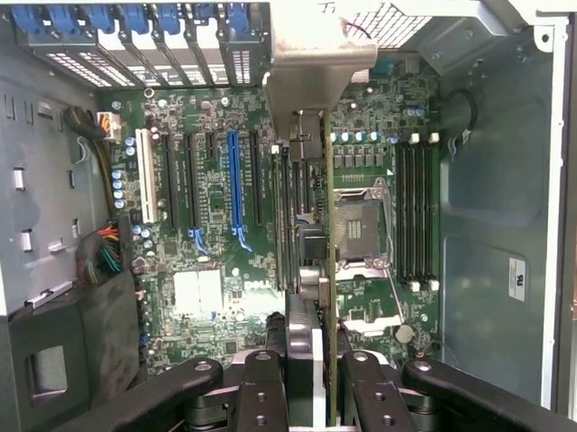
How far do you reckon the motherboard at (x=196, y=335) is from the spot at pixel (x=306, y=326)?
Answer:
About 26.6 centimeters.
In three-dimensional space, how far apart are the CPU socket at (x=355, y=226) and the spot at pixel (x=245, y=151)?
Answer:
About 13.1 centimeters.
Say the depth of the motherboard at (x=196, y=335).
Answer:
About 35.5 centimeters.
Given the spot at pixel (x=496, y=87) and the CPU socket at (x=355, y=226), return the one farther from the camera.
Answer:
The CPU socket at (x=355, y=226).
I want to know how far the spot at pixel (x=364, y=281) is from the camera.
Answer:
About 36.6 centimeters.
